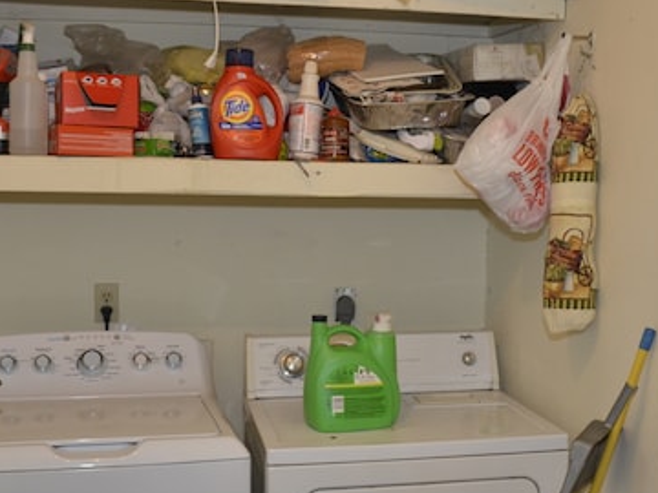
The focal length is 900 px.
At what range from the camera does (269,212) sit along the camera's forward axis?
253cm

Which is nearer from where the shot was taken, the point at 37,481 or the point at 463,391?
the point at 37,481

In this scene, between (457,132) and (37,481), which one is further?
(457,132)

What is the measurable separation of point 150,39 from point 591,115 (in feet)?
3.86

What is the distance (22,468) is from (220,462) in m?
0.38

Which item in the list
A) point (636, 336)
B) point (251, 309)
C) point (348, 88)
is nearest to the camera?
point (636, 336)

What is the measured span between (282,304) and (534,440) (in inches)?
34.5

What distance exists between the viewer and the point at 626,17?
1.83 meters

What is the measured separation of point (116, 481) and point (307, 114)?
0.89m

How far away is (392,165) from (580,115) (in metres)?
0.44

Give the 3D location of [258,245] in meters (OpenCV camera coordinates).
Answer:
(-0.19, 0.00, 2.53)

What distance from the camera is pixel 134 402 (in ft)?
7.22

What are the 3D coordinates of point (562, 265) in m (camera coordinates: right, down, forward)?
(0.50, 0.04, 1.92)

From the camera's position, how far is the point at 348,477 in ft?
6.15

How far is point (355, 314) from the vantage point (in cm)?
260

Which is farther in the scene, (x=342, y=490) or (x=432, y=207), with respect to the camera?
(x=432, y=207)

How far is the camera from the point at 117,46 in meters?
2.32

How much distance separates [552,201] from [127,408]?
1.09 m

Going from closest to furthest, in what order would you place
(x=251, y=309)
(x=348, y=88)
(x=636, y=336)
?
(x=636, y=336)
(x=348, y=88)
(x=251, y=309)

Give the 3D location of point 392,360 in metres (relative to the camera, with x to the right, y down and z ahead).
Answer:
(0.15, 0.26, 2.07)

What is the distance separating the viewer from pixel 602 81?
1922 mm

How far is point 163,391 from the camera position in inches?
90.0

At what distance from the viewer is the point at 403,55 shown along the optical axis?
2311 millimetres
